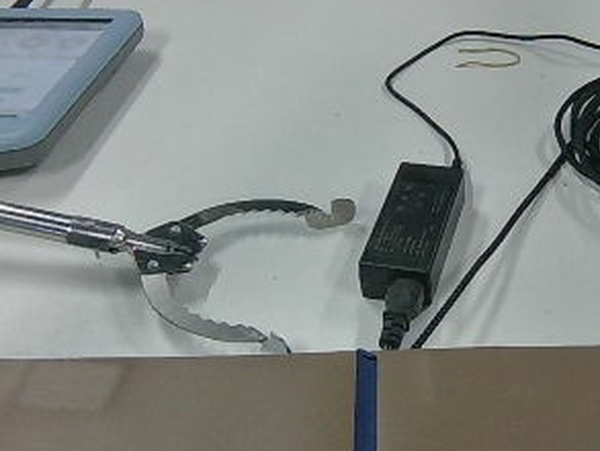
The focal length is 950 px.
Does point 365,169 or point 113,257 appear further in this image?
point 365,169

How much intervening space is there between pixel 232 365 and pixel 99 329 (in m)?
0.165

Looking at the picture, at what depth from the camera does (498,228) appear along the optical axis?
621 millimetres

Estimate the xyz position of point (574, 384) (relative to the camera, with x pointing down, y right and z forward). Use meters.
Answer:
(0.072, 0.123, 0.418)

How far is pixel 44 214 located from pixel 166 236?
8.1 cm

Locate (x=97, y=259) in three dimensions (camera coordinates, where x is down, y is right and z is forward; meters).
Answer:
(0.022, -0.131, 0.647)

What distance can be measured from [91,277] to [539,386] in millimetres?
323

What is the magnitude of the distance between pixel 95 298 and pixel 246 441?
0.748ft

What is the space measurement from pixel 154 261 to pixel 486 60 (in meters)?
0.347

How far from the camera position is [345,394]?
1.415 feet

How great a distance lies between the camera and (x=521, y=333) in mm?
549

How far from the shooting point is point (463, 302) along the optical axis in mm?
573

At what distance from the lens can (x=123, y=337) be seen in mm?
587

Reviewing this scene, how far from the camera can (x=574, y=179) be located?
65.1 centimetres

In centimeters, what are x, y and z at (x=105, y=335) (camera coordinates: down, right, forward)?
(6.5, -11.5, 59.1)

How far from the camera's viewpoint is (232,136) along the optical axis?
74.3 cm

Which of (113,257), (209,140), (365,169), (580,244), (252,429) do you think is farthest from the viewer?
(209,140)

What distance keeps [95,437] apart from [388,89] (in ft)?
1.402

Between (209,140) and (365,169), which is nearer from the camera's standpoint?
(365,169)

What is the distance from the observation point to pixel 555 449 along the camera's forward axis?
1.290 ft

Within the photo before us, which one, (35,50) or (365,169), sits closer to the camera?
(365,169)

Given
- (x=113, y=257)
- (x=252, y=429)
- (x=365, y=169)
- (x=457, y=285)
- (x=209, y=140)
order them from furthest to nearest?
(x=209, y=140) > (x=365, y=169) > (x=113, y=257) > (x=457, y=285) > (x=252, y=429)

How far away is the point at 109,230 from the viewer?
623 mm
